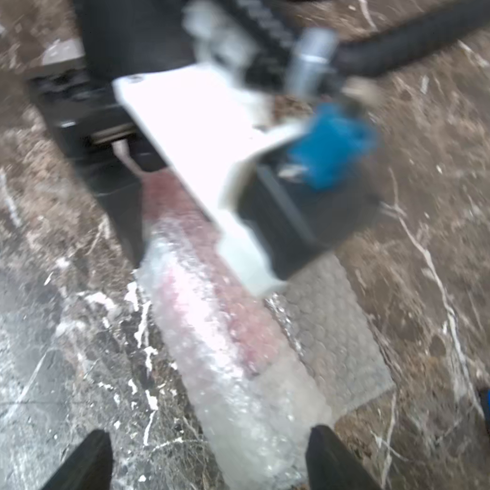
Side of the bubble wrap at <256, 399> with respect to the end effector: left or right? Answer: right
In this picture, how far from the camera is the bubble wrap at <256, 399>? (in inches) Answer: about 6.7 inches
